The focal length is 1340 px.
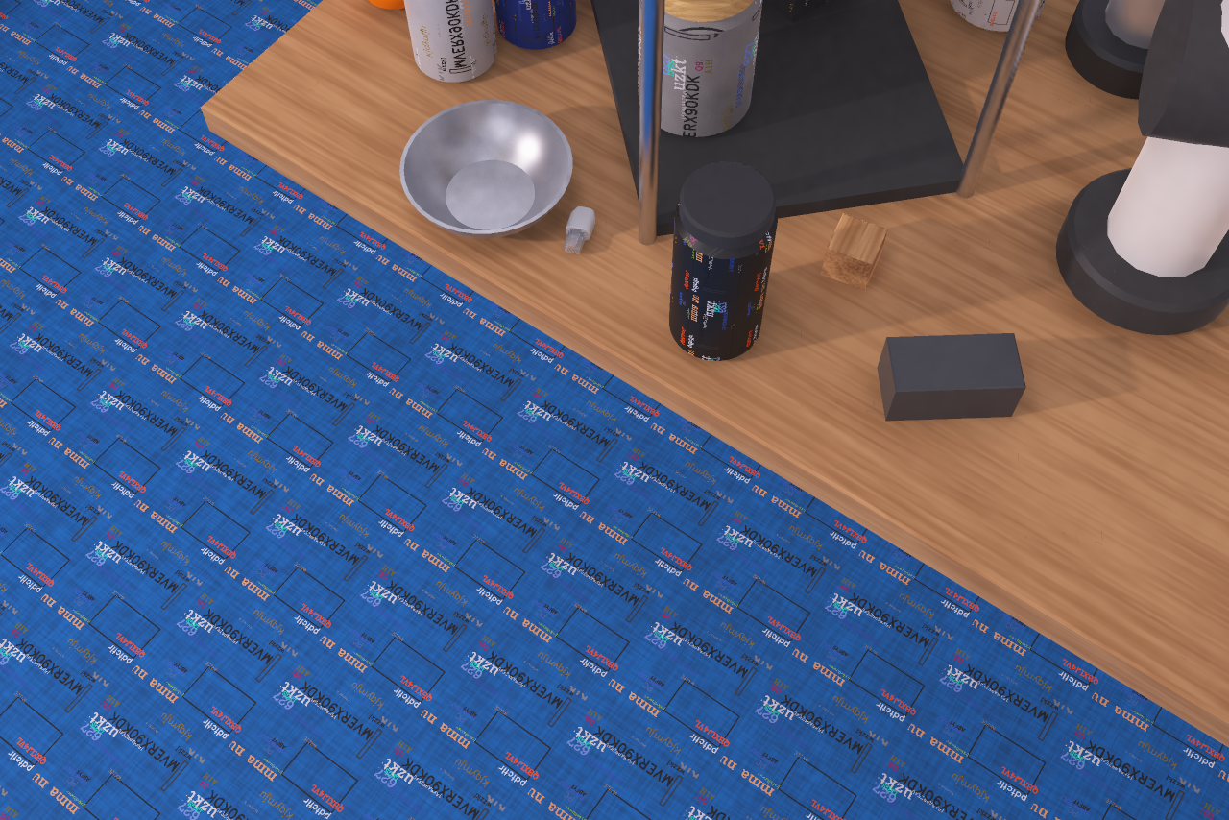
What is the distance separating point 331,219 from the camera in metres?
2.029

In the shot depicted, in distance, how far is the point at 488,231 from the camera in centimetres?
91.6

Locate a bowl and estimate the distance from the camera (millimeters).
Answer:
[486, 168], 986 millimeters

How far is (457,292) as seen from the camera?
1.961 meters

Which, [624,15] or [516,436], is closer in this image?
[624,15]

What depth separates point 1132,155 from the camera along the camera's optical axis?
994 millimetres

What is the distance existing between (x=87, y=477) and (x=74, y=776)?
407mm

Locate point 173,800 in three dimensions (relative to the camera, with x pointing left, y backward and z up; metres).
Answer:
(0.524, -1.596, -0.464)

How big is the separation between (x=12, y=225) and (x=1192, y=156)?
1.756m

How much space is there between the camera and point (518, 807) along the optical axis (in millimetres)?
1590

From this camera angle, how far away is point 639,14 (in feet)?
3.025

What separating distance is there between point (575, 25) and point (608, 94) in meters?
0.072

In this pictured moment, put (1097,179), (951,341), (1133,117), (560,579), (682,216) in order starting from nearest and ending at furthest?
(682,216) → (951,341) → (1097,179) → (1133,117) → (560,579)

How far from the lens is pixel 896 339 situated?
2.846ft

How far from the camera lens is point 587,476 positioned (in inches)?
71.21

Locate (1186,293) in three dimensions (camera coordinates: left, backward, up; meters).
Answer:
(-0.378, -0.890, 0.077)

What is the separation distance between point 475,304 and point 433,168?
3.213 feet

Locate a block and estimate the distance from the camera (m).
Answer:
(951, 376), 0.853 m

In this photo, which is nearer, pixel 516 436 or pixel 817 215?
pixel 817 215
